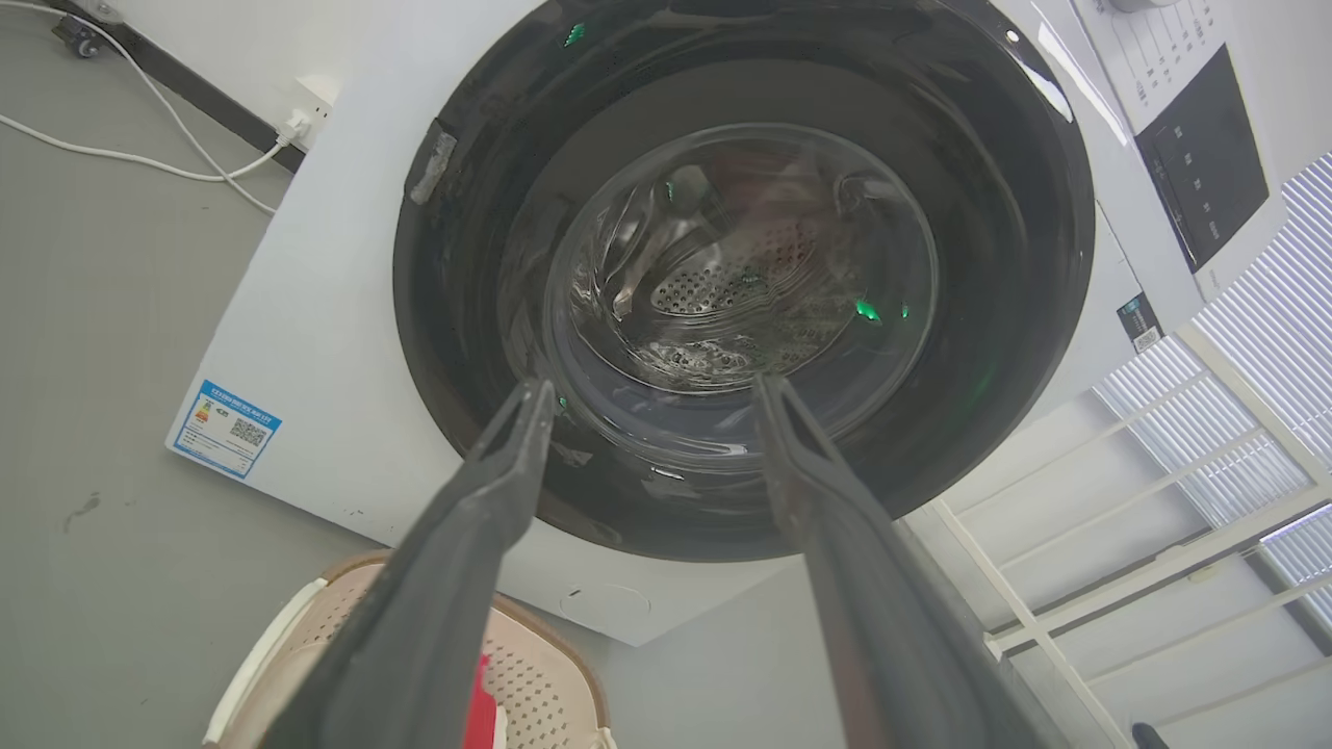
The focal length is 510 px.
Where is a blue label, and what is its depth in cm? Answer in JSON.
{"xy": [226, 430], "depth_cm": 46.8}
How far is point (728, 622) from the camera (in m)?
0.927
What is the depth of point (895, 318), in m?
0.421
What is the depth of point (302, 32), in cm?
80.4
